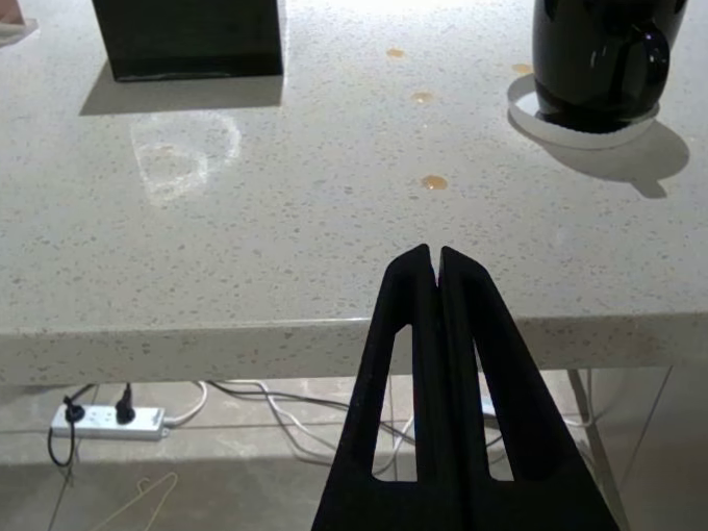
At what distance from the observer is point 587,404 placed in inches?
49.08

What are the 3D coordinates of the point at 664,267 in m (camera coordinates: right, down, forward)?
(0.165, 0.001, 0.357)

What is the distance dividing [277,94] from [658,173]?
0.904ft

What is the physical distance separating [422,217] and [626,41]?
0.528 feet

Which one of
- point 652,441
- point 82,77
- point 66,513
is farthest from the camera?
point 66,513

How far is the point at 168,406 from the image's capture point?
1377 mm

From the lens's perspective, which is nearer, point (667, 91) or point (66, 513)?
point (667, 91)

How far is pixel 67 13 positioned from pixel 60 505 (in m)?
0.896

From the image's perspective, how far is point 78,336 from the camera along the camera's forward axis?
1.090 ft

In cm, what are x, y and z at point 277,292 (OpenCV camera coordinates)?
(-3.8, 1.4, 35.0)

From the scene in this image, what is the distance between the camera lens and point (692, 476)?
33.74 inches

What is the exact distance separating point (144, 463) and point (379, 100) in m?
0.998

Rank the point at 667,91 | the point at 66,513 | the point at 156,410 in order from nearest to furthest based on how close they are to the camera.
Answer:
the point at 667,91
the point at 66,513
the point at 156,410

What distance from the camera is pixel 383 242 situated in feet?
1.245

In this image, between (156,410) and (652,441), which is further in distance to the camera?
(156,410)

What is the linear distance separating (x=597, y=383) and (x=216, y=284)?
3.283 feet

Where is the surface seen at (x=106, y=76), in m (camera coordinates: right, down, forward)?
(-0.194, -0.148, 0.557)

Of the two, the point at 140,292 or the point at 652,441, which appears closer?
the point at 140,292

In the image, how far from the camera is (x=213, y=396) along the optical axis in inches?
54.82

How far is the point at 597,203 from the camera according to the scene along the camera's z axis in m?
0.403

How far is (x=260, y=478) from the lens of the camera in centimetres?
123.9

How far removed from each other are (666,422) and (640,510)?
19.1 cm

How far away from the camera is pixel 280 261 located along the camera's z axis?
14.50 inches
